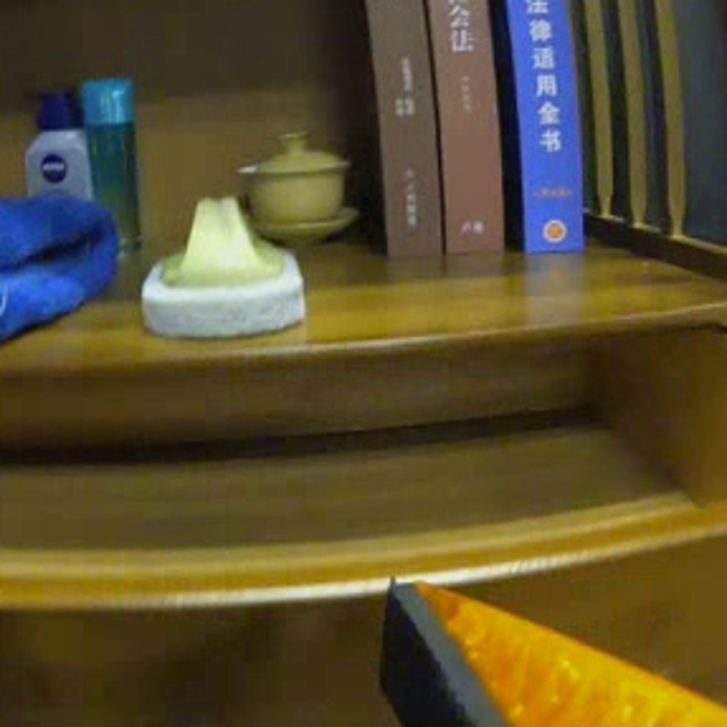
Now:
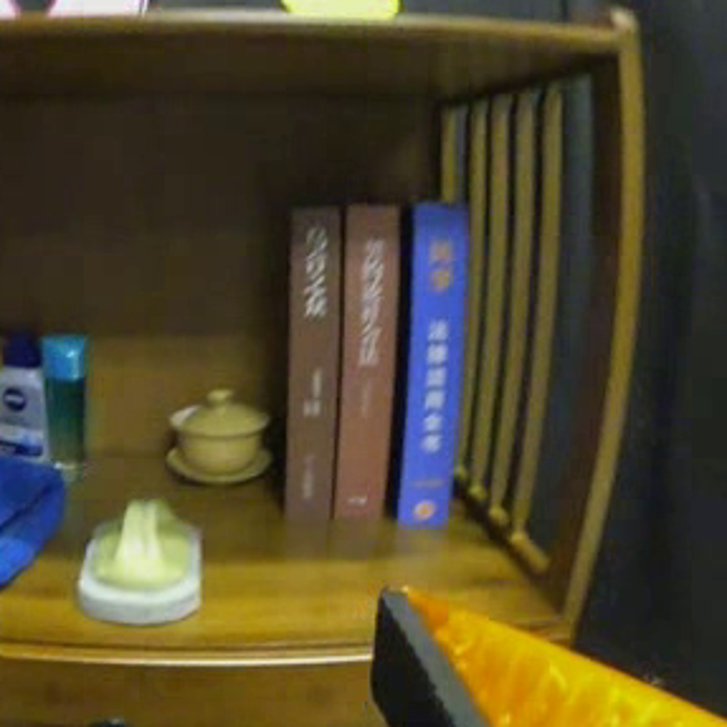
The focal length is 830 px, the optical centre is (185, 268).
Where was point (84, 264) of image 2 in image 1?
[124, 24]
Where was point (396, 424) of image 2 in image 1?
[506, 123]
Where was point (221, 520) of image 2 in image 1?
[312, 262]
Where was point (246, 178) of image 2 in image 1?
out of view
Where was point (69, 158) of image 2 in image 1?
out of view
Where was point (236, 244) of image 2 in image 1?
out of view
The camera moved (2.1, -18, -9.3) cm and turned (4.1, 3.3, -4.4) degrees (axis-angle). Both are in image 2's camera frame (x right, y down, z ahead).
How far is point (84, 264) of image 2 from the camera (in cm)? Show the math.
Same point in image 1: (124, 24)
Lens distortion: too large to triangulate
Depth by eye: about 74.4 cm
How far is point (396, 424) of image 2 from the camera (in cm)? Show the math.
Same point in image 1: (506, 123)
Lens distortion: too large to triangulate
Depth by eye: about 59.3 cm
